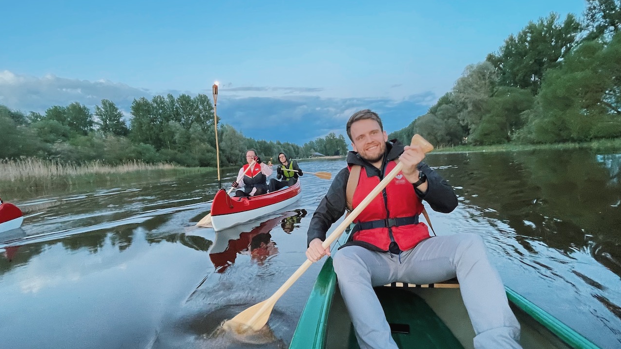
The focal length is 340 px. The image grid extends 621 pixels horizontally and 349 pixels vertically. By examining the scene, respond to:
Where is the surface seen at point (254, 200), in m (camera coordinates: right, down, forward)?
(-1.25, 0.57, 7.32)

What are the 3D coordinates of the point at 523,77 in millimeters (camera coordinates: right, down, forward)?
(24370, -11129, 39634)

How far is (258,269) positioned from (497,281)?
10.6ft

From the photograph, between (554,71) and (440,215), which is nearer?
(440,215)

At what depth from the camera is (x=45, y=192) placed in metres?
14.0

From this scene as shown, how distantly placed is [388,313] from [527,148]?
30927 millimetres

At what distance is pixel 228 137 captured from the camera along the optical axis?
46.7 metres

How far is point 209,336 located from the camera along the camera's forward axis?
2.80 m

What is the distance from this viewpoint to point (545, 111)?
24.9 m

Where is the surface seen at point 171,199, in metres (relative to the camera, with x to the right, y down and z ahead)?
(-4.73, 0.86, 11.26)

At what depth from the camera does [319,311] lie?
1724 millimetres

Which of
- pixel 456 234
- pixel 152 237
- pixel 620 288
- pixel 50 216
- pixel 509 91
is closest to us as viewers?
pixel 456 234

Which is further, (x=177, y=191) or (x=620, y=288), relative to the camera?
(x=177, y=191)

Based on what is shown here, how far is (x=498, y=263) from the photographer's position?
381 centimetres

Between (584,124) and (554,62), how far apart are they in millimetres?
20745

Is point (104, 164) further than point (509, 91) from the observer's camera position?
No

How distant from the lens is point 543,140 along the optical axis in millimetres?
25923

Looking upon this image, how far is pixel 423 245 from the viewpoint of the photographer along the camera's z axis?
6.91 ft

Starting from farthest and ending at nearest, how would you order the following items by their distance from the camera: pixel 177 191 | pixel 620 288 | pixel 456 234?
pixel 177 191 > pixel 620 288 > pixel 456 234

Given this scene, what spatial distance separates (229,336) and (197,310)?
693 millimetres

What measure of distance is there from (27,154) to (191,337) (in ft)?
83.3

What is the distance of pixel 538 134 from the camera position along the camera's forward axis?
25.4 meters

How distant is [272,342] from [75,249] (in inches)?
188
